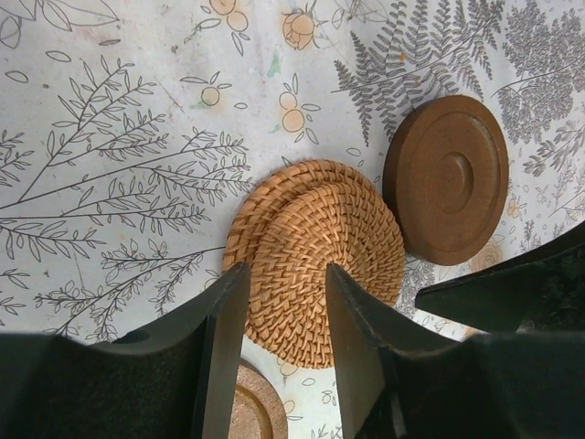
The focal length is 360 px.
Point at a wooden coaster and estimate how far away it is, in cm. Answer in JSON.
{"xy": [445, 168], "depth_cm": 23.0}
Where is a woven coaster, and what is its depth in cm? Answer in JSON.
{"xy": [340, 223], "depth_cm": 18.4}
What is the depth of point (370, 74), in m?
0.20
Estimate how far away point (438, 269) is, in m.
0.25
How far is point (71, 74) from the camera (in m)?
0.13
